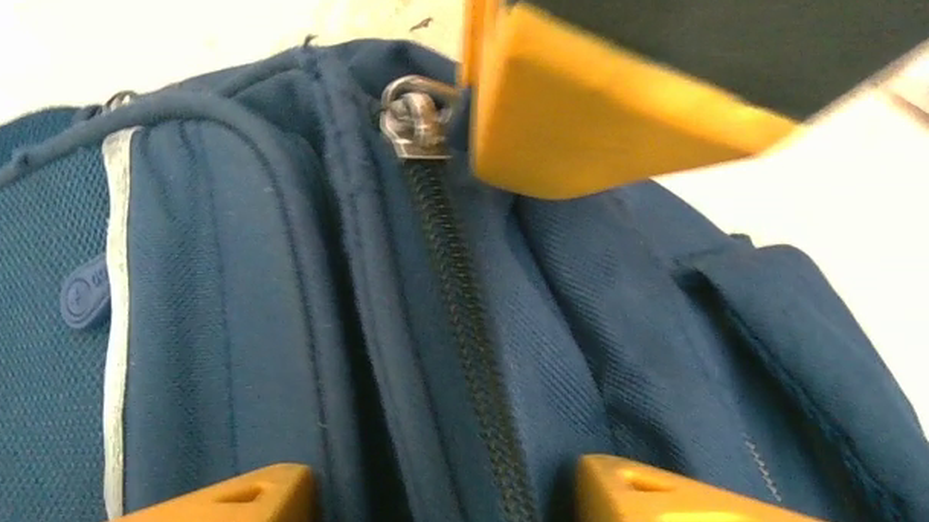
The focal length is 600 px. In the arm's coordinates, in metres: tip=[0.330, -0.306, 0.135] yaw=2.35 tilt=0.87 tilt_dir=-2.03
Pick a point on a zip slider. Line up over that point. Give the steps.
Zip slider: at (412, 130)
Spot straight below the gripper: (448, 493)
Error right in the image ≈ -0.004 m
Error up in the image ≈ 0.061 m
Image right, in the arm's axes = (cos(yaw), sin(yaw)) = (cos(2.35), sin(2.35)) = (-0.703, 0.711)
Image up, in the arm's axes = (-sin(yaw), cos(yaw)) = (-0.711, -0.703)
Move = error right × image right + error up × image up = -0.004 × (-0.703, 0.711) + 0.061 × (-0.711, -0.703) = (-0.041, -0.046) m
New position = tip + move = (0.330, -0.306) + (-0.041, -0.046) = (0.289, -0.352) m
Distance to move = √((-0.041)² + (-0.046)²) = 0.062 m
Lined up before moving (within 0.02 m)? 0.062 ≥ 0.02, so no
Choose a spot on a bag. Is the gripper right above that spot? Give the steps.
Bag: at (212, 286)
Spot straight below the gripper: (448, 493)
Error right in the image ≈ -0.051 m
Error up in the image ≈ 0.039 m
Image right, in the arm's axes = (cos(yaw), sin(yaw)) = (cos(2.35), sin(2.35)) = (-0.703, 0.711)
Image up, in the arm's axes = (-sin(yaw), cos(yaw)) = (-0.711, -0.703)
Move = error right × image right + error up × image up = -0.051 × (-0.703, 0.711) + 0.039 × (-0.711, -0.703) = (0.008, -0.064) m
New position = tip + move = (0.330, -0.306) + (0.008, -0.064) = (0.338, -0.370) m
Distance to move = √(0.008² + (-0.064)²) = 0.064 m
Lined up (within 0.02 m)? 0.064 ≥ 0.02, so no
